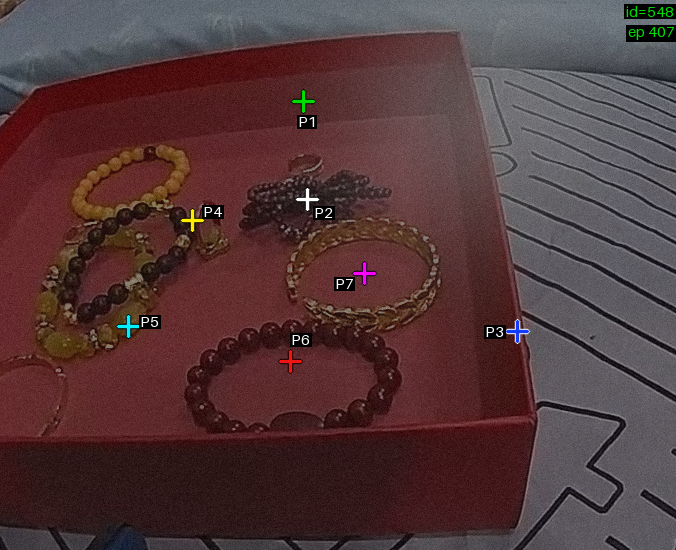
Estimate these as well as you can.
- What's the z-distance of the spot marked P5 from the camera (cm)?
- approx. 24.1 centimetres
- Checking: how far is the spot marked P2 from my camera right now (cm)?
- approx. 27.3 centimetres
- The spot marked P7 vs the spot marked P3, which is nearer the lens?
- the spot marked P3
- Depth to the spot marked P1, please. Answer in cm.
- approx. 34.2 centimetres
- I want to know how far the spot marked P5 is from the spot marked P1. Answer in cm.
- approx. 16.2 centimetres
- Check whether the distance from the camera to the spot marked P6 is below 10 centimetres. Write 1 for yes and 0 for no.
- 0
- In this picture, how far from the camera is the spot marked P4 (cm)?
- approx. 29.6 centimetres
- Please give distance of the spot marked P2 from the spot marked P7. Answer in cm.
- approx. 4.5 centimetres
